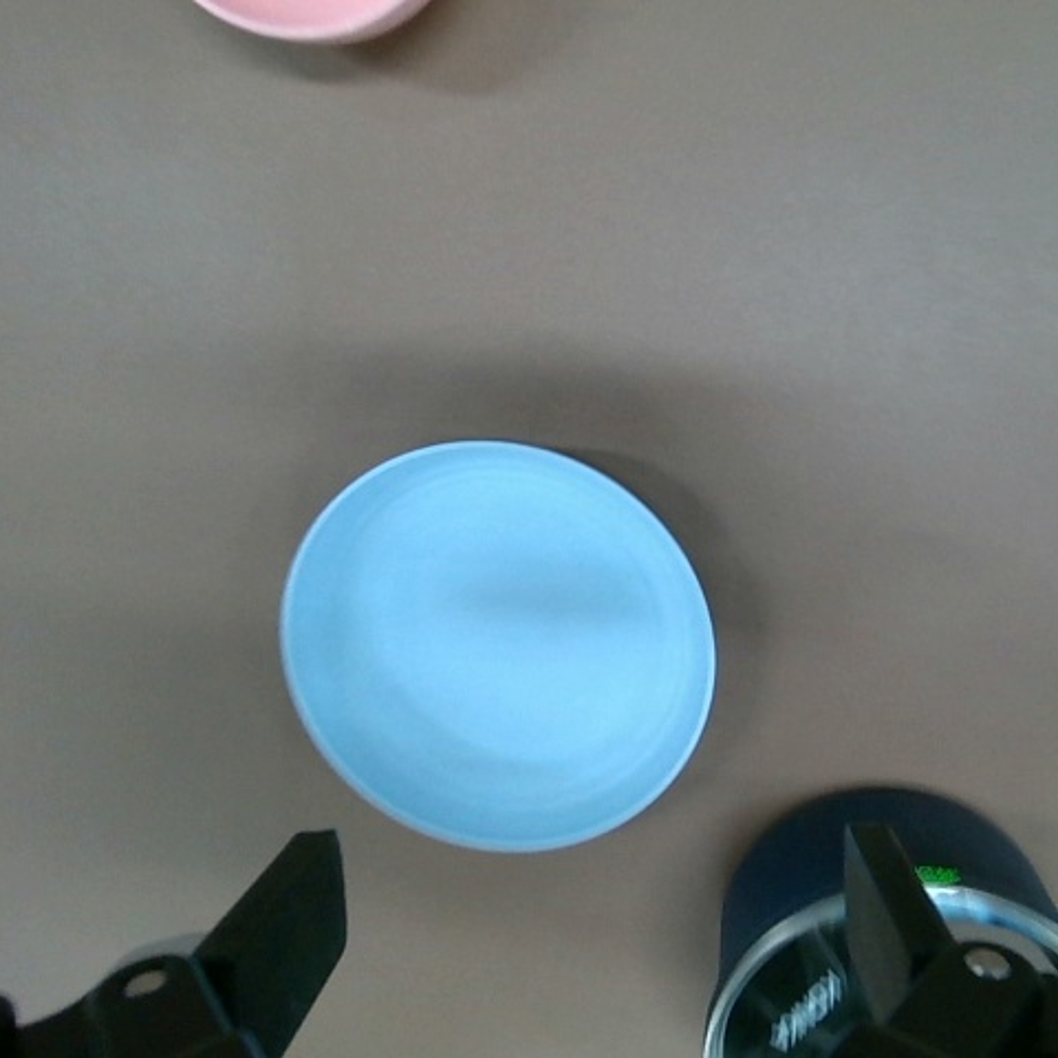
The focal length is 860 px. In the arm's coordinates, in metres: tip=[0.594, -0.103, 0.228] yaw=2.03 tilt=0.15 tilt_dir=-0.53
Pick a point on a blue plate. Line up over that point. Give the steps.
Blue plate: at (501, 640)
Going straight down, the gripper lands at: (683, 571)
Gap right in the picture ≈ -0.089 m
Gap up in the picture ≈ -0.040 m
Picture right, in the arm's axes = (cos(yaw), sin(yaw)) = (cos(2.03), sin(2.03)) = (-0.443, 0.896)
Picture up, in the arm's axes = (-sin(yaw), cos(yaw)) = (-0.896, -0.443)
Move = gap right × picture right + gap up × picture up = -0.089 × (-0.443, 0.896) + (-0.040) × (-0.896, -0.443) = (0.075, -0.062) m
Goal = tip + move = (0.594, -0.103) + (0.075, -0.062) = (0.669, -0.165) m
Distance to move = √(0.075² + (-0.062)²) = 0.097 m
Lined up before the move (within 0.02 m)? 0.097 ≥ 0.02, so no
